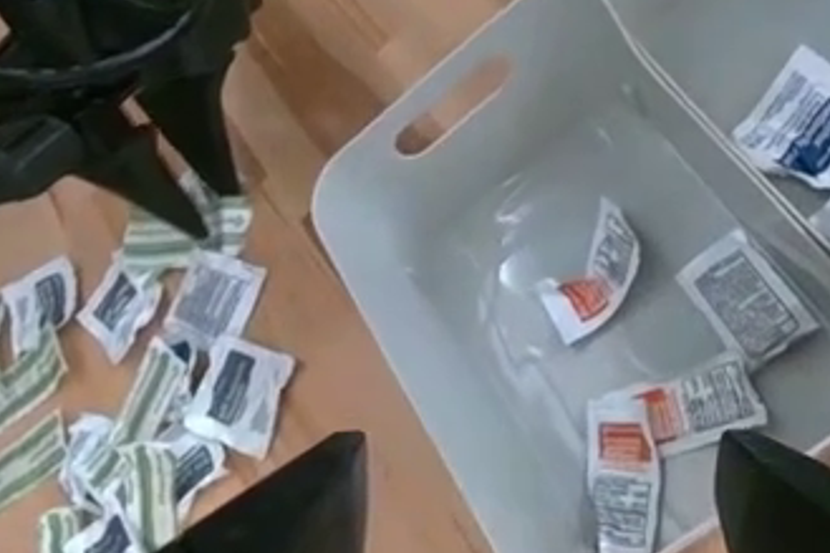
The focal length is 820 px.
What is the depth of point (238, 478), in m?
0.40
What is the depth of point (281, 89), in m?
0.46
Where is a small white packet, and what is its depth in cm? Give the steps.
Pixel: (740, 291)
Edge pixels: (712, 327), (780, 274)
Span in the image = √((780 - 712)² + (327 - 274)²) = 86 px
Physical span ≈ 3.2 cm
Distance = focal length · physical span / span in the image = 820 · 3.2 / 86 = 30.5 cm
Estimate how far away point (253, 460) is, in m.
0.40
